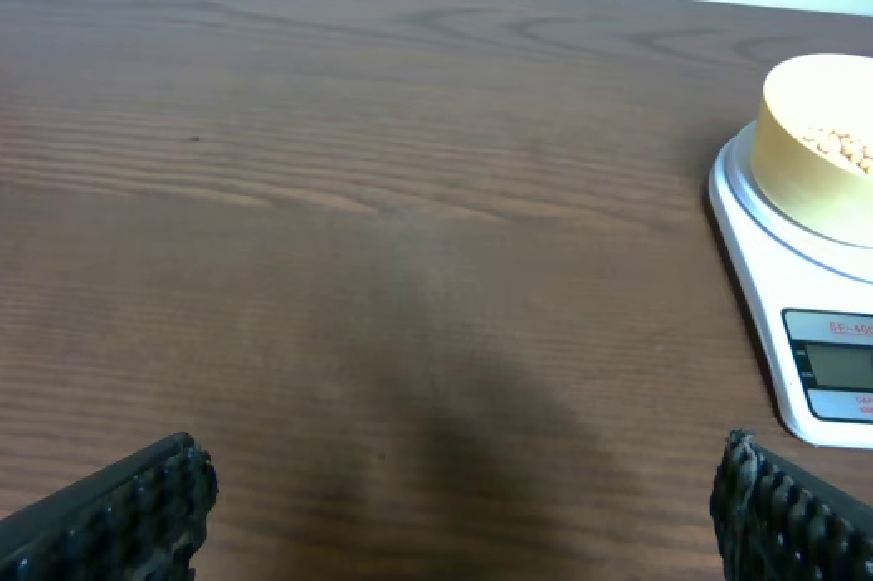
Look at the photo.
State the distance between the gripper fingertips and the yellow bowl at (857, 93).
=> About 0.343 meters
How far do the fingertips need to slide left or right to match up with the scale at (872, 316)?
=> Right: 0.196 meters
Is the display left or right of the gripper, and by how much?
=> Right: 0.183 meters
How far forward of the tool tip is the display, along the tool axis?
=> About 0.131 meters
If the hand keeps moving straight where it points, how far until the fingertips are level with the scale?
=> About 0.155 meters
